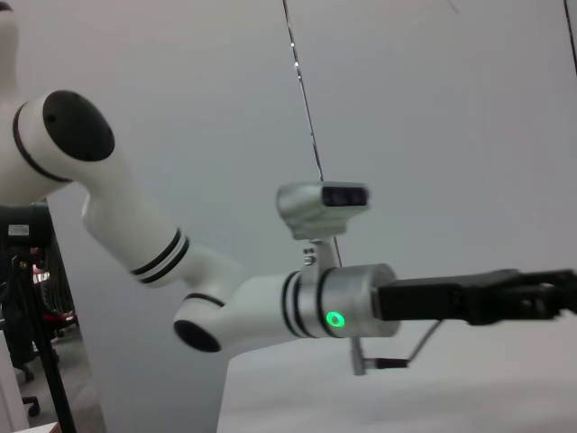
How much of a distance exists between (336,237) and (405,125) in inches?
7.67

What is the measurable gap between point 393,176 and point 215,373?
401 mm

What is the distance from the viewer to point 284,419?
54.5 cm

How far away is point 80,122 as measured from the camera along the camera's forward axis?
1.437 ft

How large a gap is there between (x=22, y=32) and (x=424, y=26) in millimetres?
574

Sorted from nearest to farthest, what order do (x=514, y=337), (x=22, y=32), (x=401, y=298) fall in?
1. (x=401, y=298)
2. (x=514, y=337)
3. (x=22, y=32)

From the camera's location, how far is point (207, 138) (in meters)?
0.802

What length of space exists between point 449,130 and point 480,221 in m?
0.146

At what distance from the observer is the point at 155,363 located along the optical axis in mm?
831

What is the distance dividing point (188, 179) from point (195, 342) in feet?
1.107

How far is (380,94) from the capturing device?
0.806m

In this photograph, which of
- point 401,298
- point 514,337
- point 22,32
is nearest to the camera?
point 401,298

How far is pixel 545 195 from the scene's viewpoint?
834 millimetres

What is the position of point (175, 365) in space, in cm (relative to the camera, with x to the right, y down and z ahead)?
(-18.0, 22.4, 83.0)

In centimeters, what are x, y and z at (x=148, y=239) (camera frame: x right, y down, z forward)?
(-13.0, 1.9, 48.6)

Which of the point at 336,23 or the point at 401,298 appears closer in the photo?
the point at 401,298

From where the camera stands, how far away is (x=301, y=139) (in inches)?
31.78

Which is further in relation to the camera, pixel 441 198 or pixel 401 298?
pixel 441 198

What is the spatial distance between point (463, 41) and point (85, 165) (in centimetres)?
59.3

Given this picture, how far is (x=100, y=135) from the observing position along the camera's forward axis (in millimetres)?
449

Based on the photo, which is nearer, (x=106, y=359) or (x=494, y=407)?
(x=494, y=407)

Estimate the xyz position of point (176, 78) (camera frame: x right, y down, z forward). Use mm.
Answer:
(-171, -202, 793)

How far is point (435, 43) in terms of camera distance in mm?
804
